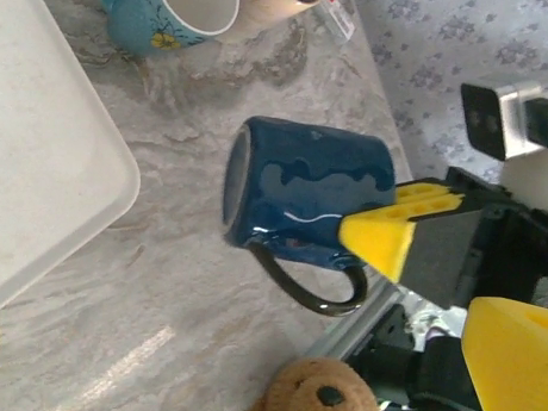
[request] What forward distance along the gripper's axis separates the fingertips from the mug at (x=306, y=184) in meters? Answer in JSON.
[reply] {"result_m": 0.156}
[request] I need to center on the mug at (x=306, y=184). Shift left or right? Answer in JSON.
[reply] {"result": "right"}
